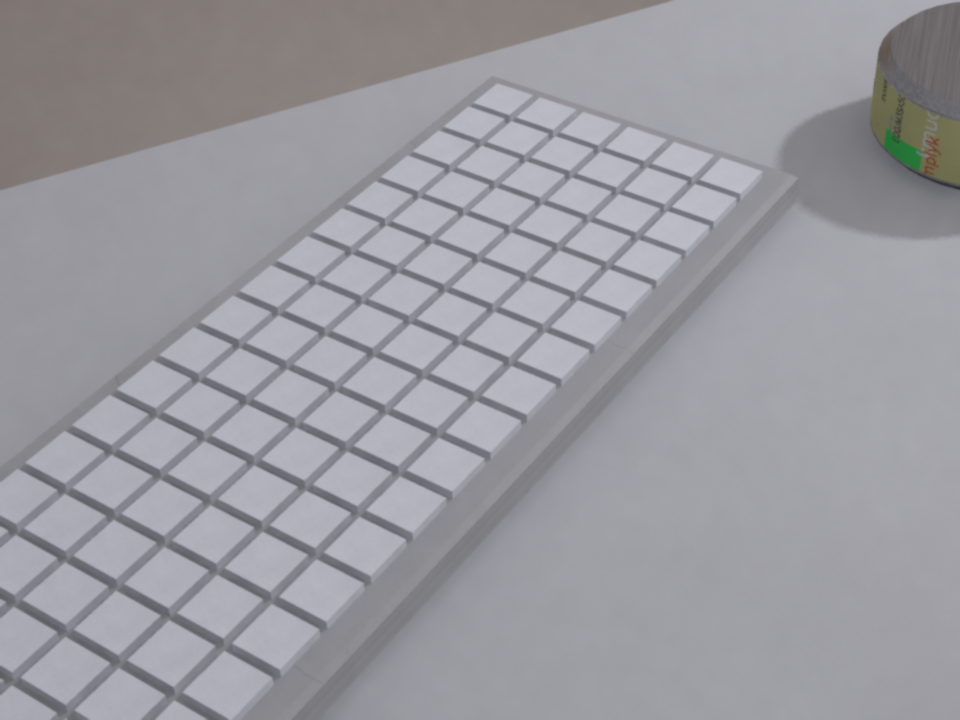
Work out how far the spot at column 487, row 369 is from the camera's viewpoint. (Unit: millimetres) Just the number.
527
If I'm looking through this camera, how far away is the keyboard at pixel column 356, row 413? (Unit: millimetres) Just the number.
513
dist the spot at column 909, row 557 to the spot at column 477, row 45? (Unit: millimetres) Just the number.
2141
Range to the spot at column 908, row 67? (Unit: millimetres) Just the number.
617
